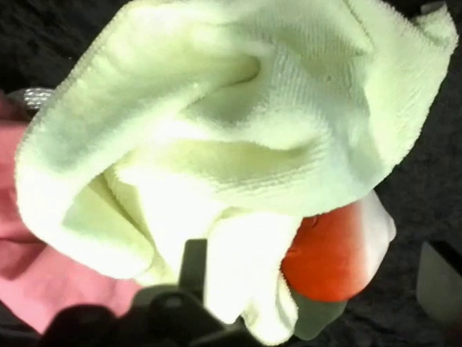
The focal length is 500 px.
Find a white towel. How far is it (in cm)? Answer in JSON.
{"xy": [228, 121], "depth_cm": 23.0}
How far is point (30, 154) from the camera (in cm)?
21.9
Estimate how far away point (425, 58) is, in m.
0.264
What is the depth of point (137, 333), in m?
0.116
